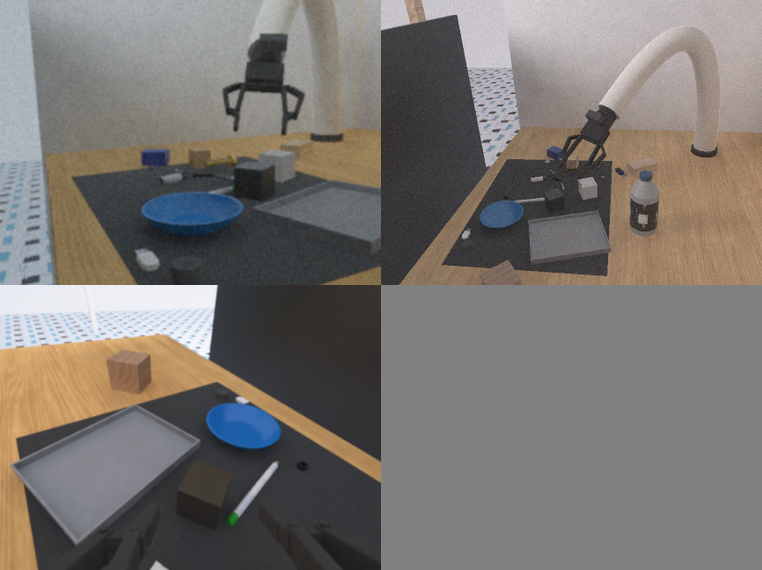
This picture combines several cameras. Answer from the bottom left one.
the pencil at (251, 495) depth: 260 millimetres
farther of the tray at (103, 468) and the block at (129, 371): The block
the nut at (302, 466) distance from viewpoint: 312 millimetres
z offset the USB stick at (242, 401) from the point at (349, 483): 140 millimetres
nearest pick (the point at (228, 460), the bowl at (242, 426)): The point at (228, 460)
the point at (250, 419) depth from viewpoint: 384 millimetres
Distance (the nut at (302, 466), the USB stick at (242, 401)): 173 millimetres
